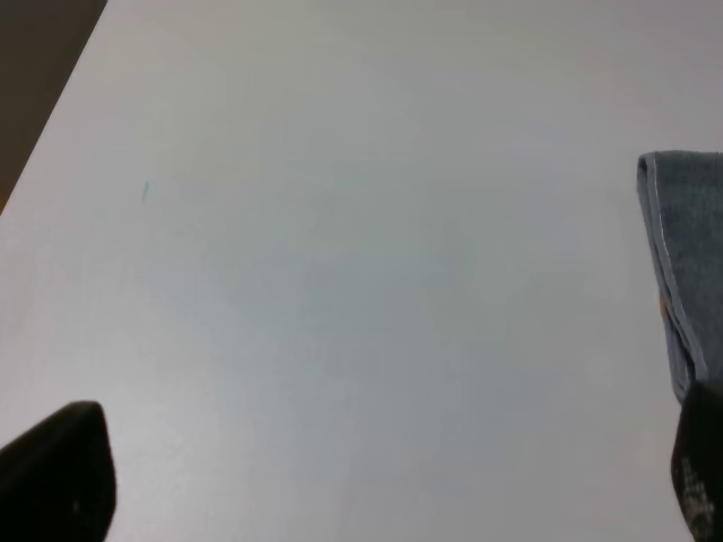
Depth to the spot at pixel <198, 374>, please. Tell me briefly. 14.0 in from the camera.
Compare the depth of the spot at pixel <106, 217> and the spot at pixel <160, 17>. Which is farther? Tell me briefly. Looks like the spot at pixel <160, 17>.
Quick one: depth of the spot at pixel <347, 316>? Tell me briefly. It's 14.8 in away.
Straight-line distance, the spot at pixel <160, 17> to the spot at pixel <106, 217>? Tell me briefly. It's about 6.9 in.
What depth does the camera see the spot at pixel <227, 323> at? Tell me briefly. 14.6 in, roughly.
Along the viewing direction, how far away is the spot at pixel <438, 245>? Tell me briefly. Depth: 15.9 in.
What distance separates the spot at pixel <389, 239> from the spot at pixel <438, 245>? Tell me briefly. It comes to 1.2 in.
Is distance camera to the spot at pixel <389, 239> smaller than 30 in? Yes
